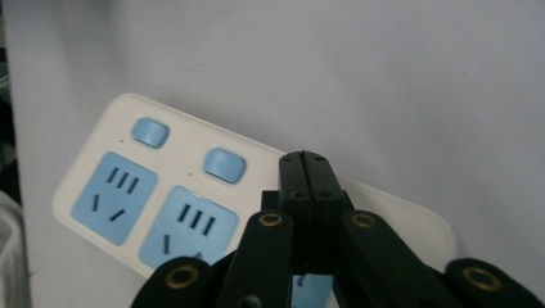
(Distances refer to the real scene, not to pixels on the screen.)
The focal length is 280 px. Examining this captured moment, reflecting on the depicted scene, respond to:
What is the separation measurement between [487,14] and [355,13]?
6.8 centimetres

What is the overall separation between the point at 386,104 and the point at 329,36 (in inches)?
2.10

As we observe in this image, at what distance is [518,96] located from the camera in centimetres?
13.3

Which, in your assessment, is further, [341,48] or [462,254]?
[341,48]

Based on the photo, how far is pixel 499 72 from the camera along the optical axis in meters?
0.138

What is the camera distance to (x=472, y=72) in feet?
0.460

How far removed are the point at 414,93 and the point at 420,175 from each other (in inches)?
1.70

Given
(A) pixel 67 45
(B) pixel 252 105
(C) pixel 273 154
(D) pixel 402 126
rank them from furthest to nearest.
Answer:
(A) pixel 67 45
(B) pixel 252 105
(D) pixel 402 126
(C) pixel 273 154

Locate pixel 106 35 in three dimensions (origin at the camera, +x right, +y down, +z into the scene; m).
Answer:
(-0.120, -0.086, 0.200)

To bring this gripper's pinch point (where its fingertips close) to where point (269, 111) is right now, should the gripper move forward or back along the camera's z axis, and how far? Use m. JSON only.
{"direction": "forward", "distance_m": 0.044}

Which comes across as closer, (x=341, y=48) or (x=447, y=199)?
(x=447, y=199)

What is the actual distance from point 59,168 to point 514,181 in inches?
9.69

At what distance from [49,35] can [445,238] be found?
285 millimetres

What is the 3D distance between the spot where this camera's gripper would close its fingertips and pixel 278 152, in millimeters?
11

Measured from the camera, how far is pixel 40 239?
0.162 m

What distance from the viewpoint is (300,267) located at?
0.231 feet

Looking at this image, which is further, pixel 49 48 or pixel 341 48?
pixel 49 48

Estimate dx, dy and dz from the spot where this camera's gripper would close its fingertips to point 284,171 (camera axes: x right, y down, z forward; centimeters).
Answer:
(-0.5, -0.1, -2.3)

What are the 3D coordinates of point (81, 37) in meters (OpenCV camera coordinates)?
(-0.140, -0.086, 0.204)

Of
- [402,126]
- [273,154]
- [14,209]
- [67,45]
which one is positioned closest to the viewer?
[273,154]

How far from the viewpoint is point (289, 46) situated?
16.6cm

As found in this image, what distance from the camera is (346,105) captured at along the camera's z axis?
0.488ft

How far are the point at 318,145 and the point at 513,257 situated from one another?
9.5 cm

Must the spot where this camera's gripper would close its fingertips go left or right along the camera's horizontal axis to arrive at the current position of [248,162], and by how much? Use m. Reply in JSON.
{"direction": "left", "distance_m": 0.019}

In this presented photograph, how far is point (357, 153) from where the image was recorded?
0.460 ft

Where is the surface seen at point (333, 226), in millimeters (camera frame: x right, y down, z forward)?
(15, 18, 70)

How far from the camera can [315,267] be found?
7.3cm
